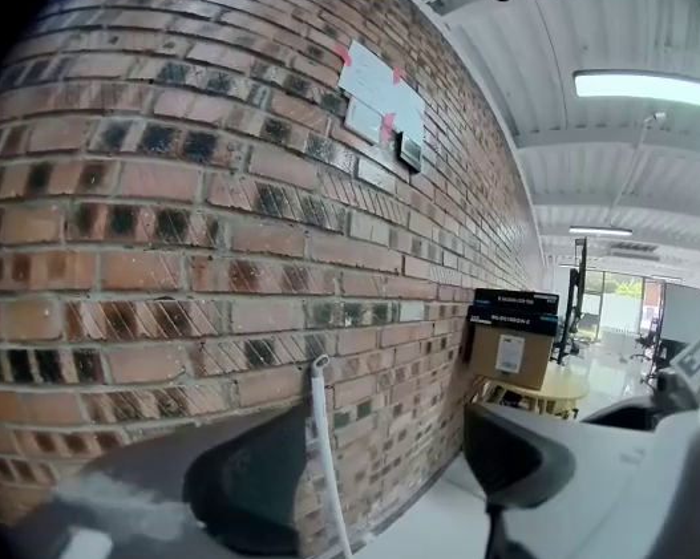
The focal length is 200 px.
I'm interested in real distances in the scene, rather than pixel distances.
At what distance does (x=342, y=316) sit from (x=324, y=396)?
0.17 m

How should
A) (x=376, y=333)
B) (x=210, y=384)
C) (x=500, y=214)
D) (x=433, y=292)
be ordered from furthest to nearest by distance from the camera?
(x=500, y=214)
(x=433, y=292)
(x=376, y=333)
(x=210, y=384)

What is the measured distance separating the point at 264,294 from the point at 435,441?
36.91 inches

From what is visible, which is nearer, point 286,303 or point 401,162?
point 286,303

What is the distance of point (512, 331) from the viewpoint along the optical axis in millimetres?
615

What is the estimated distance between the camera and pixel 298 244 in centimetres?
33.6

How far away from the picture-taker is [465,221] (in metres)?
0.71

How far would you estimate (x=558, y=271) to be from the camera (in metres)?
3.28

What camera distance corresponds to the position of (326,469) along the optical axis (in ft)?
0.98

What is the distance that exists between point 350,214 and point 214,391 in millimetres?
381

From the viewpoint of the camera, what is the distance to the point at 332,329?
1.240ft

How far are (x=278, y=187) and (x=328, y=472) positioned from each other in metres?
0.53

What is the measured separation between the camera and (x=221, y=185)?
0.861ft

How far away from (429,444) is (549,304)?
2.530 ft

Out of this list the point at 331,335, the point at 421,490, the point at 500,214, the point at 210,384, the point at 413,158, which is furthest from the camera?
the point at 500,214

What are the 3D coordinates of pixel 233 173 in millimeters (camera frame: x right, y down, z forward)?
(-172, -157, 270)

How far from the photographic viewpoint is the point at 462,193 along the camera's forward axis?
0.69m

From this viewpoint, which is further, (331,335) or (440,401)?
(440,401)

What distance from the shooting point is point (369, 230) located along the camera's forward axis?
0.42 m

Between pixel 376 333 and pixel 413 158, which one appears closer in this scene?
pixel 376 333

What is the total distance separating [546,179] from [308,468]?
12.383ft

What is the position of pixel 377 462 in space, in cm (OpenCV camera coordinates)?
(6.6, 55.3, 45.9)

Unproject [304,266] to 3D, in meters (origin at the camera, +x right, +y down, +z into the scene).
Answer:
(-0.076, -0.023, 0.344)
